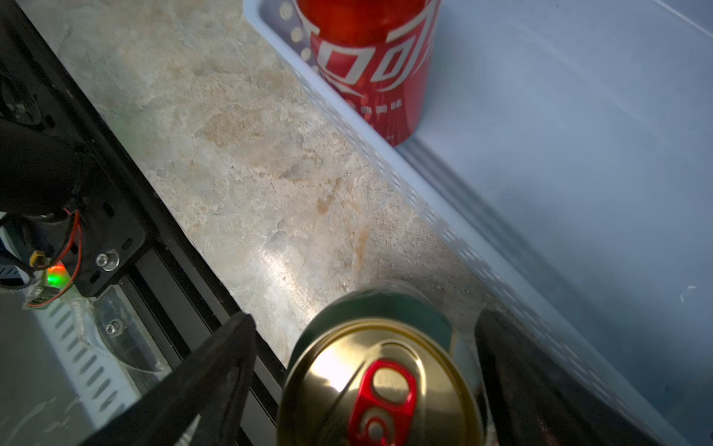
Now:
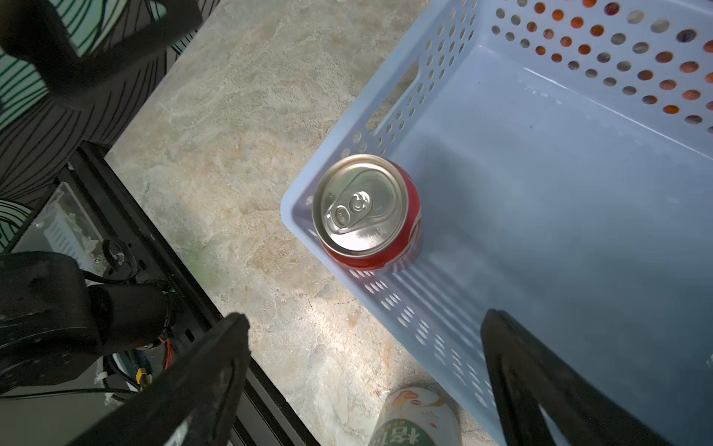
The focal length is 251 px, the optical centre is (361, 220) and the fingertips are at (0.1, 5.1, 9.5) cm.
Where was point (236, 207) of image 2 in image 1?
[188, 67]
